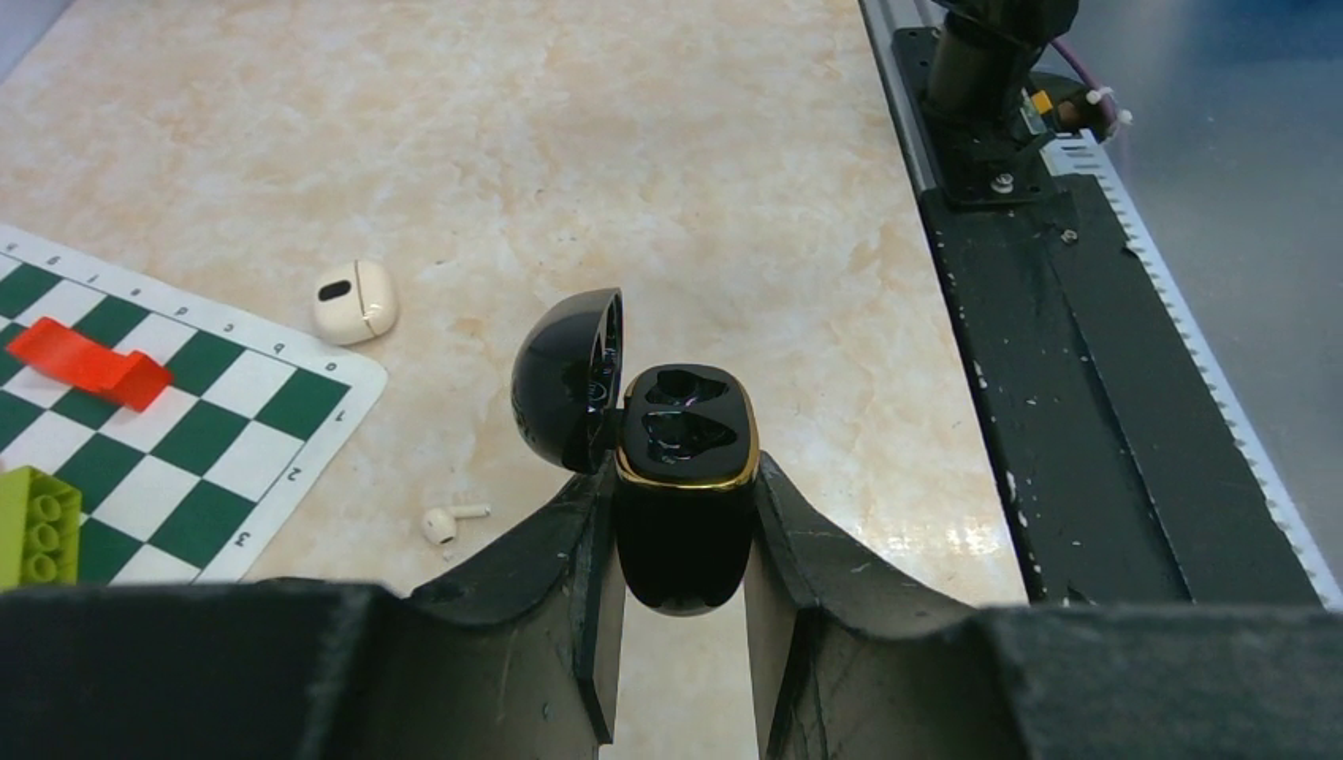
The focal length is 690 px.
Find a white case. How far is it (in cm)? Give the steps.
Location: (353, 303)
Edge pixels: (312, 313), (395, 292)
Size in the image = sqrt((395 - 312)**2 + (313 - 292)**2) = 86 px
Physical size ~ 4.5 cm
Distance = focal length * physical size / size in the image = 690 * 4.5 / 86 = 36.1 cm
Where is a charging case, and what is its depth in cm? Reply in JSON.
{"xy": [684, 524], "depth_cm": 9.8}
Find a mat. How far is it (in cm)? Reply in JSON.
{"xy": [175, 477], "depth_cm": 34.6}
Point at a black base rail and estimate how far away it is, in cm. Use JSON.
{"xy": [1077, 364], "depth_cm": 36.7}
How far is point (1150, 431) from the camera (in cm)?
34.0
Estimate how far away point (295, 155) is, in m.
0.487
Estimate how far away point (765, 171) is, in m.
0.463
